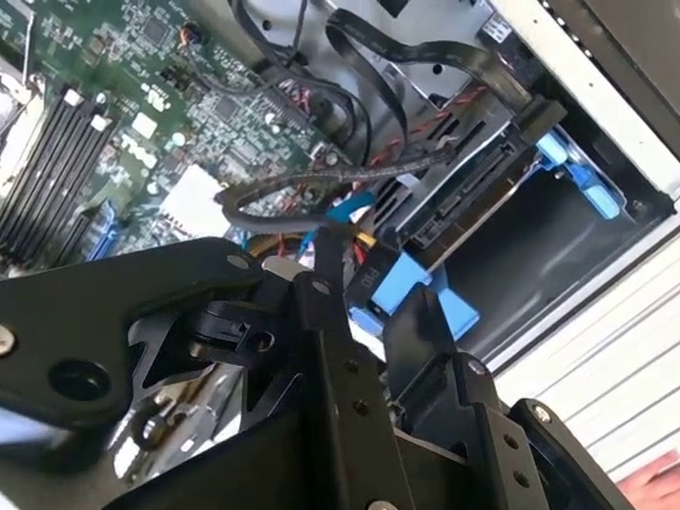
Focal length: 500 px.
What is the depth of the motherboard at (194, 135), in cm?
34.8
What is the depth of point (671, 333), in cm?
38.3
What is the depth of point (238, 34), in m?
0.308
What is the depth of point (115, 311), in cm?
8.0
